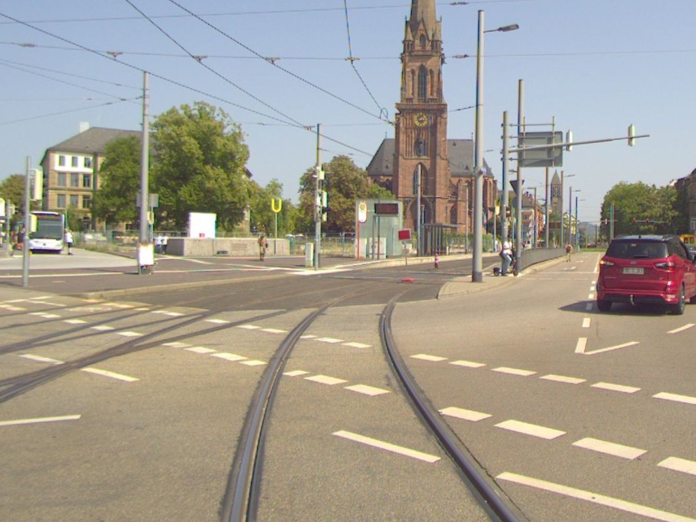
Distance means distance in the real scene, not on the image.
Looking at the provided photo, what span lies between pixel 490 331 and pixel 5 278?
14861 mm

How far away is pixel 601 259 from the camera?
13.0m

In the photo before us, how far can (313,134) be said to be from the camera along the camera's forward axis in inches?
1407

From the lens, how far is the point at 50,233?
53106 mm

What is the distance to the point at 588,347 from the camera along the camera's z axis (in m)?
8.32

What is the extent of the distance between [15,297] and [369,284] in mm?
8653

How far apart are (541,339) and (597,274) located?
4711mm

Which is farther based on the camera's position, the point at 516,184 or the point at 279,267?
the point at 516,184

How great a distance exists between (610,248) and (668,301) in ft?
4.89

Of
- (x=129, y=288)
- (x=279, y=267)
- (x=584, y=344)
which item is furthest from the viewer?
(x=279, y=267)

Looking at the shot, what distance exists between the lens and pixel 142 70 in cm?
2763

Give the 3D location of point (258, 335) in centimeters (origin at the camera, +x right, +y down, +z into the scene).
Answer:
(-122, 99, 968)

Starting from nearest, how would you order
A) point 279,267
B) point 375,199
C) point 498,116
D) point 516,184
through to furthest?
point 279,267 < point 498,116 < point 516,184 < point 375,199

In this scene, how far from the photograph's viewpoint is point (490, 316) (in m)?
11.6

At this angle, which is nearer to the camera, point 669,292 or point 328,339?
point 328,339

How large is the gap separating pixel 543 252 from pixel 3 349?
42307mm

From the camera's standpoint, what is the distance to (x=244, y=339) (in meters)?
9.32

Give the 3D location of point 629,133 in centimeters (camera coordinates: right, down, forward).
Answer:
(1212, -526, 2735)

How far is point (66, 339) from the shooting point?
9321 mm

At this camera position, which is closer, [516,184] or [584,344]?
[584,344]

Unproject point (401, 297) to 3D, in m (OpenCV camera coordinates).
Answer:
(1.27, 0.81, 15.42)

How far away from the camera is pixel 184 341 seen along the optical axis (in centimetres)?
917

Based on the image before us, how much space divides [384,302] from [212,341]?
5.53 metres
